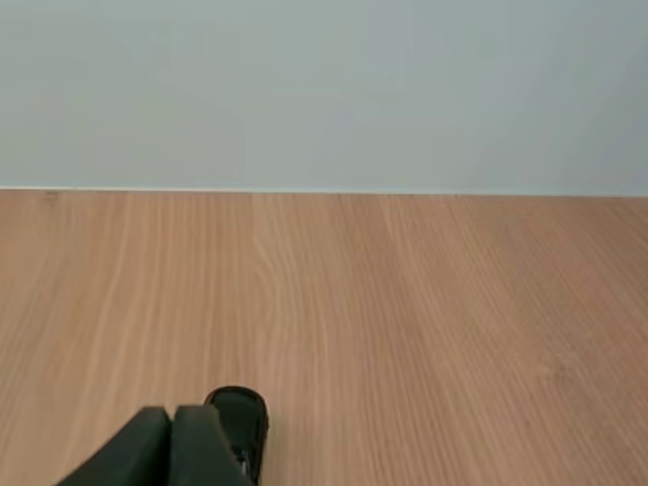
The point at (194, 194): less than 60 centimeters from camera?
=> yep
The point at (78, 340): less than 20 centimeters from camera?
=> nope
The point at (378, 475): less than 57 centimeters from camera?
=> yep
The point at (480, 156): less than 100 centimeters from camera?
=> yep
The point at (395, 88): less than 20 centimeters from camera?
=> nope
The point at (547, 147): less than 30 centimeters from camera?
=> nope
